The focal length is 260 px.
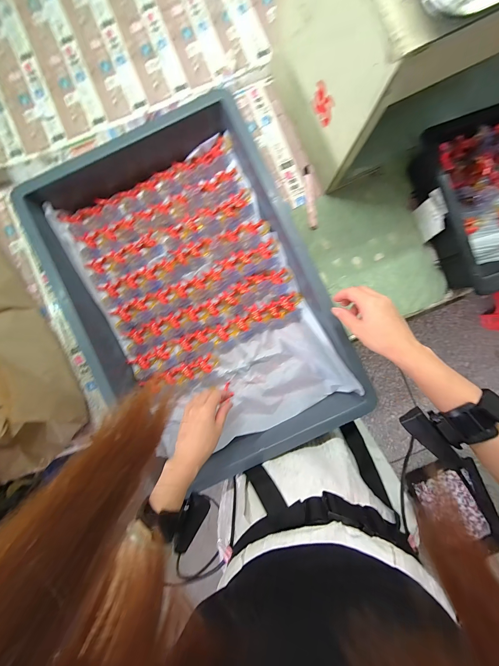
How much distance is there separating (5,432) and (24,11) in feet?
2.96

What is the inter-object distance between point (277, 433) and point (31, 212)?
587 mm

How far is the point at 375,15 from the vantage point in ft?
0.91

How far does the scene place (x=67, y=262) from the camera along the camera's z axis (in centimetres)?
45.4

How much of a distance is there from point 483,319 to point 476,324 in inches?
1.44

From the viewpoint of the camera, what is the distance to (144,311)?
505 mm

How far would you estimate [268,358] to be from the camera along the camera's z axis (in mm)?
524

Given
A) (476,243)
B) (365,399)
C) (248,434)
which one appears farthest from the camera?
(476,243)

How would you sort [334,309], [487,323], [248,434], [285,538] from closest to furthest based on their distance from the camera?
1. [285,538]
2. [334,309]
3. [248,434]
4. [487,323]

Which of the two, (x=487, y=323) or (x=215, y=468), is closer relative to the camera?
(x=215, y=468)

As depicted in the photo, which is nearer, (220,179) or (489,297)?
(220,179)

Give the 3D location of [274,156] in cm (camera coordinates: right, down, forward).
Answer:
(5.1, -38.7, 55.7)

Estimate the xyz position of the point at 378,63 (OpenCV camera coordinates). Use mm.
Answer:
(150, -315, 299)

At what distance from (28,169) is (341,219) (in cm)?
68.9

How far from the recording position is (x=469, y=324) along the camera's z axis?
1.36 m

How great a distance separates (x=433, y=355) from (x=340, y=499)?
0.698 feet

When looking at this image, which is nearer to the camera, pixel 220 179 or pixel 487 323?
pixel 220 179

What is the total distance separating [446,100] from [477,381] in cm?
138.4

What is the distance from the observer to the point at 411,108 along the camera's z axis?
1.724ft

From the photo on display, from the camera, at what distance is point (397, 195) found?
0.56m

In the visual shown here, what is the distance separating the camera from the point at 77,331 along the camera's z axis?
0.43 meters

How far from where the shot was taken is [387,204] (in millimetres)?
561

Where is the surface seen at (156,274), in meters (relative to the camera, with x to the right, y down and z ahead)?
(-0.196, -0.120, 0.521)
